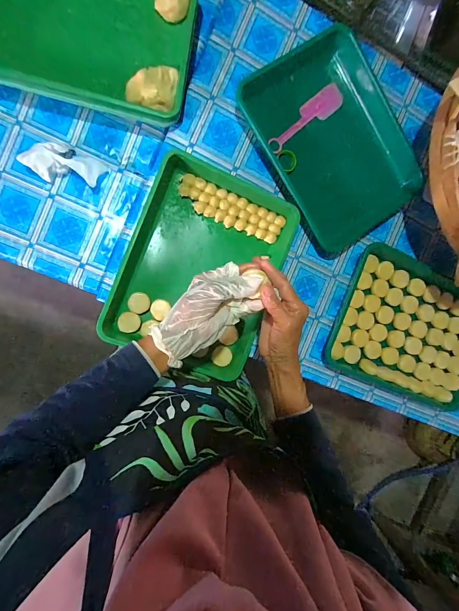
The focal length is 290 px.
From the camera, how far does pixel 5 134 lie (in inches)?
20.33

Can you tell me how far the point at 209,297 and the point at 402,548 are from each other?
1838 millimetres

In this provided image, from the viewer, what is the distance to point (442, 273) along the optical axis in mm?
623

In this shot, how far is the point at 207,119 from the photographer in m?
0.545

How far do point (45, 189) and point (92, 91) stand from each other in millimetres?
201

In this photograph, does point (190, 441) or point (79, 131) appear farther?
point (79, 131)

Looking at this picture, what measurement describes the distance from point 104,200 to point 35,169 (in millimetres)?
118

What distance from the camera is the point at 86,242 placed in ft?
1.806

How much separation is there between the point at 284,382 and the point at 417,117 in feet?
2.152

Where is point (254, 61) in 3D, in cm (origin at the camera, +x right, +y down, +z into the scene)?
(4.7, -47.3, 55.4)

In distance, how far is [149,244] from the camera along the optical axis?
537mm

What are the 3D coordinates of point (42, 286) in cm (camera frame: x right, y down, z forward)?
(-73.6, -7.5, 112.5)

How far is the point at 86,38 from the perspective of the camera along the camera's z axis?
51.6cm

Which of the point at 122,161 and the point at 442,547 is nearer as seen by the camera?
the point at 122,161

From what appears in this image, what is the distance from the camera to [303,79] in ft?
1.860

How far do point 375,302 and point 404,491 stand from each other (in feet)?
4.631

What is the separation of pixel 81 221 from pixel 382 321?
0.652 meters

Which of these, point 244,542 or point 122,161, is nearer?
point 244,542

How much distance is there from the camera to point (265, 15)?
55.0 centimetres

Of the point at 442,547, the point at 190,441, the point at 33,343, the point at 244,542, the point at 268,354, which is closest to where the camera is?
the point at 244,542

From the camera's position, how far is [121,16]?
1.704 feet

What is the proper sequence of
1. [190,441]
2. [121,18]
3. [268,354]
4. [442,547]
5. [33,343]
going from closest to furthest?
1. [190,441]
2. [268,354]
3. [121,18]
4. [33,343]
5. [442,547]

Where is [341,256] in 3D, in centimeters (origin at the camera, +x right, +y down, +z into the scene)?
(24.1, -10.5, 61.4)
